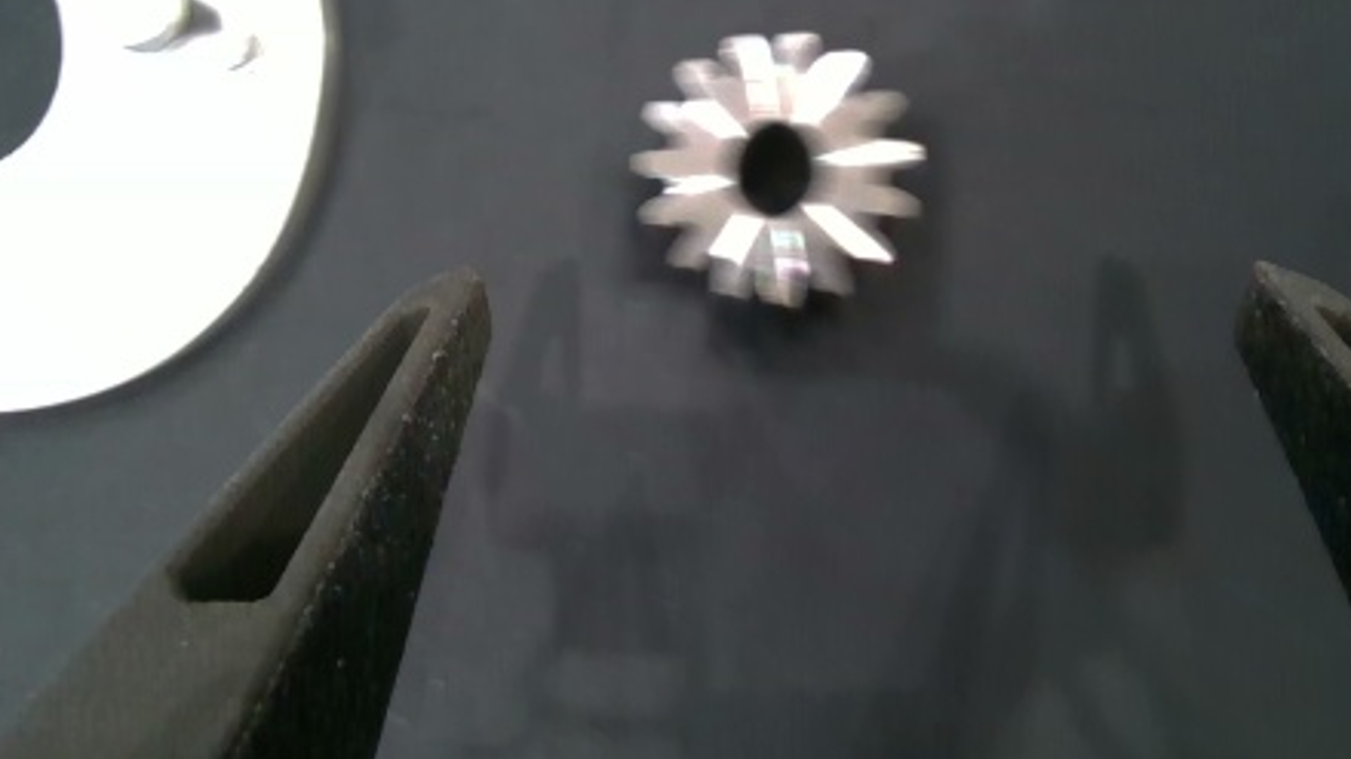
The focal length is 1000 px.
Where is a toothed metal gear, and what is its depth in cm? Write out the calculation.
Position in the image: (775, 167)
Opposite edges: (778, 38), (778, 302)
Apparent size = 302 − 38 = 264 px
Actual size ≈ 4.1 cm
Depth = focal length × actual size / apparent size = 1000 × 4.1 / 264 = 15.5 cm
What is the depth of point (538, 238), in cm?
18.1
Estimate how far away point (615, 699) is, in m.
0.196
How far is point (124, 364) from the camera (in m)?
0.181
